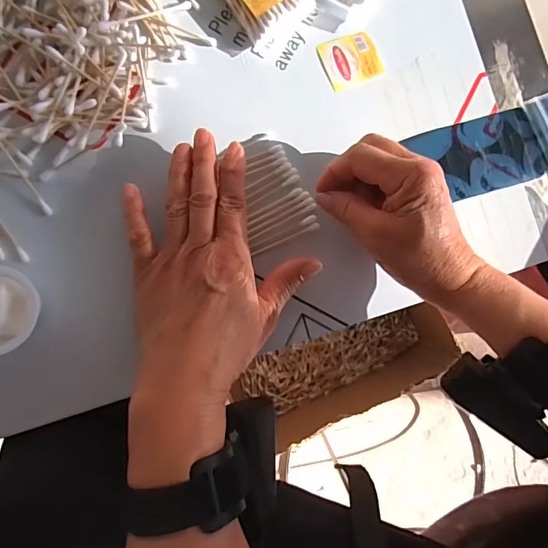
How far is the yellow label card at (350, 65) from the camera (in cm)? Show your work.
Edge pixels: (324, 71), (376, 47)
Actual span ≈ 4.5 cm
Span in pixels = √((376 - 324)² + (71 - 47)²) = 57 px
Focal length ≈ 440 px
Distance from the camera = focal length × actual span / span in pixels = 440 × 4.5 / 57 = 34.7 cm
